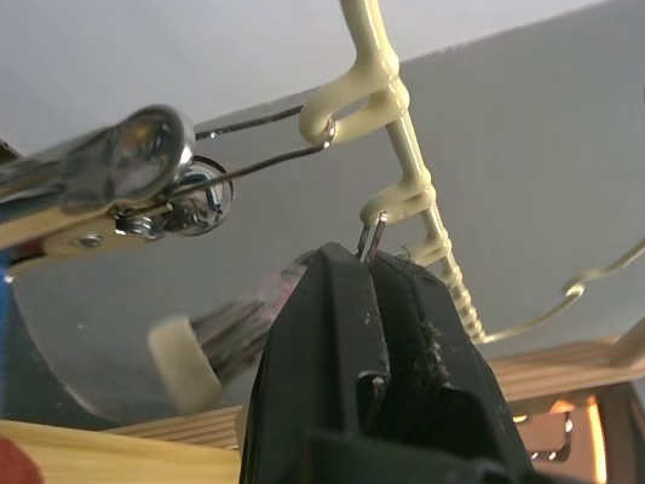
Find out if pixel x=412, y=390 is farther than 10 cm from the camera no
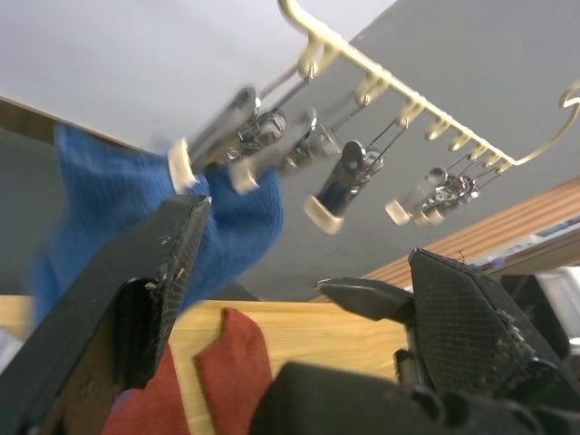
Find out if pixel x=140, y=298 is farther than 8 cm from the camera no
